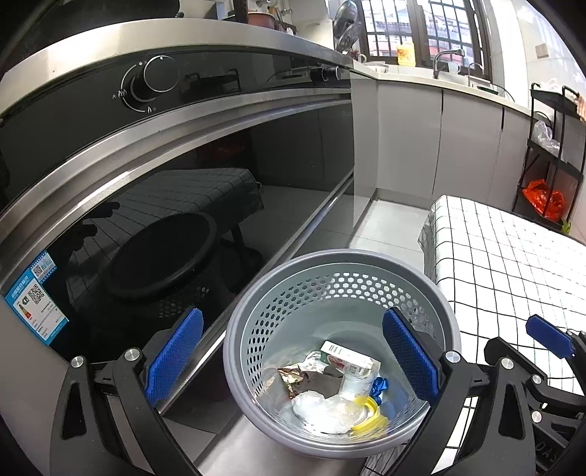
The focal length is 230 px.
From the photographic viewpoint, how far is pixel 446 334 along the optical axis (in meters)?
0.20

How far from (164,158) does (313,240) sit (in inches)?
17.47

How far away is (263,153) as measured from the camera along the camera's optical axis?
1.097 ft

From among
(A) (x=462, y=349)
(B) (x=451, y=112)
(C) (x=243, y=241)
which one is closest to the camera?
(A) (x=462, y=349)

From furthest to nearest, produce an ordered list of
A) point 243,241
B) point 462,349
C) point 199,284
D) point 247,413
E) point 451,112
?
1. point 451,112
2. point 243,241
3. point 199,284
4. point 462,349
5. point 247,413

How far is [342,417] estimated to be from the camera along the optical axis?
294mm

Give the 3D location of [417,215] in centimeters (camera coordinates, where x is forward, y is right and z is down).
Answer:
(115.0, 71.8, -17.6)

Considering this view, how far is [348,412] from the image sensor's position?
0.967 ft

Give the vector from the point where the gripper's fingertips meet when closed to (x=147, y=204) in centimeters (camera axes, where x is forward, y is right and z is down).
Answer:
(6.6, -15.2, -7.8)

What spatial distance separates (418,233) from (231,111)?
3.506ft

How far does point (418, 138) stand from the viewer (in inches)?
37.76

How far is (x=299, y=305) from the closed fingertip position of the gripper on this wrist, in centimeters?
22.3

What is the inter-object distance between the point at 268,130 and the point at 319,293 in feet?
0.91

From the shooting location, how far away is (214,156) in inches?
10.04

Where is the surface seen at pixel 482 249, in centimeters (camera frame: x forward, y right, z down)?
(30.3, 34.7, 0.7)

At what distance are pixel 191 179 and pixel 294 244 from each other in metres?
0.30

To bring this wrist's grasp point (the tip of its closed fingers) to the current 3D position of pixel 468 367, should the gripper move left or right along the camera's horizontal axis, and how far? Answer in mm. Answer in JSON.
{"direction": "right", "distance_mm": 61}

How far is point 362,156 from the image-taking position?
0.84 m

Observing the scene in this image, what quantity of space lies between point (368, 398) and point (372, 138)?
3.428 feet

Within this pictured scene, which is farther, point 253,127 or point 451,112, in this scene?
point 451,112

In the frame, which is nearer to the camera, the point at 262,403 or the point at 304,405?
the point at 262,403

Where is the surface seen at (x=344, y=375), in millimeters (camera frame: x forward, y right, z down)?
(368, 97, 245)

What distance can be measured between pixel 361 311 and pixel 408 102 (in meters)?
1.09

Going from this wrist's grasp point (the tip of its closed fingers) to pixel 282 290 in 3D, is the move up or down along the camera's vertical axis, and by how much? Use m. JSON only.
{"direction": "down", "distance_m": 0.029}

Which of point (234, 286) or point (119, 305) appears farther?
point (234, 286)

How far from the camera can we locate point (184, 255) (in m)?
0.26

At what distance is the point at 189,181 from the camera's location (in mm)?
236
